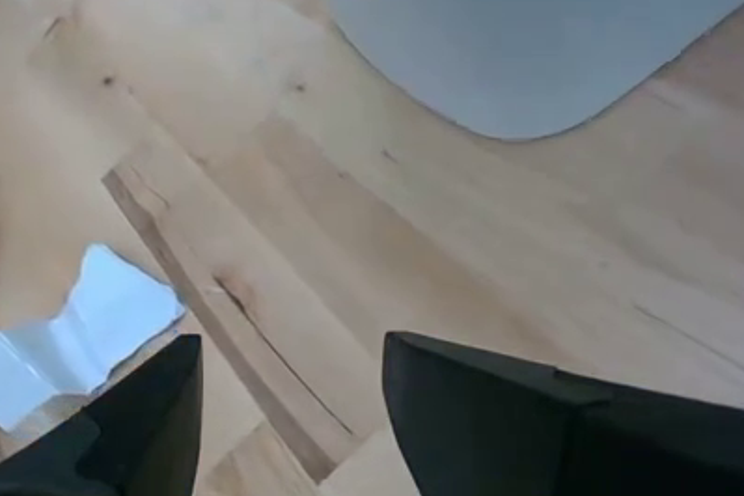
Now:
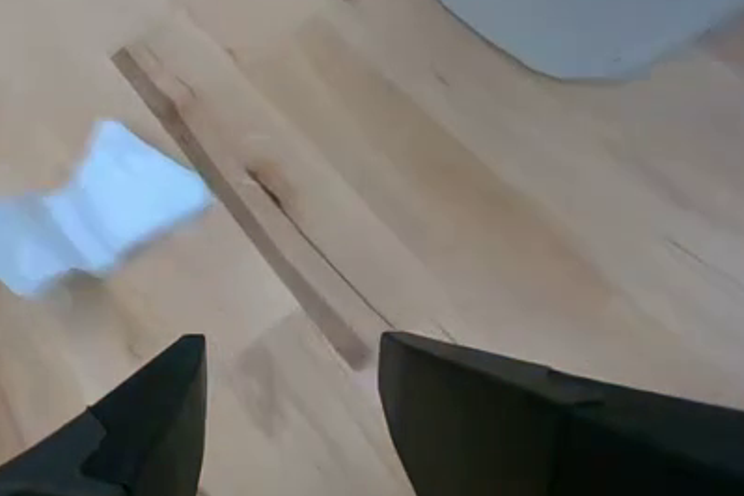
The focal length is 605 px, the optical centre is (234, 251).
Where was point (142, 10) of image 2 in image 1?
[127, 131]
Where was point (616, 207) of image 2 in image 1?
[580, 279]
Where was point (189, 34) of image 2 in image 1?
[164, 148]
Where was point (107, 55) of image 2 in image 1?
[98, 178]
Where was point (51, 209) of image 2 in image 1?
[54, 334]
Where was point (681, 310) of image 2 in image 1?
hidden
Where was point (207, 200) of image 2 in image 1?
[180, 311]
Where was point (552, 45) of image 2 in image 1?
[500, 105]
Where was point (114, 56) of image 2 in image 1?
[104, 179]
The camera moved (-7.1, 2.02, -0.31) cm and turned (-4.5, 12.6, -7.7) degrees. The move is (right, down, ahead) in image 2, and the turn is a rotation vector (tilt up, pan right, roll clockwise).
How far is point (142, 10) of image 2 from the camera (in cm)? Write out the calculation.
Match in image 1: (127, 131)
Lens distortion: small
Without the rotation = (127, 131) rotated by (4.5, -12.6, 7.7) degrees = (1, 47)
Disparity in x = 1 − 142 = -141 px
Pixels from centre = 1 − 234 = -233 px
Depth = (focal length × move right − pixels from centre × move ahead) / disparity = (605 × (-7.1) − (-233) × (-0.31)) / (-141) = (-4295.5 − 72.23) / (-141) = -4367.73 / (-141) = 31.0 cm
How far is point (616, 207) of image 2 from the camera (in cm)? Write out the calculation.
Match in image 1: (580, 279)
Lens distortion: small
Without the rotation = (580, 279) rotated by (4.5, -12.6, 7.7) degrees = (417, 264)
Disparity in x = 417 − 616 = -199 px
Pixels from centre = 417 − 234 = 183 px
Depth = (focal length × move right − pixels from centre × move ahead) / disparity = (605 × (-7.1) − 183 × (-0.31)) / (-199) = (-4295.5 − (-56.73)) / (-199) = -4238.77 / (-199) = 21.3 cm
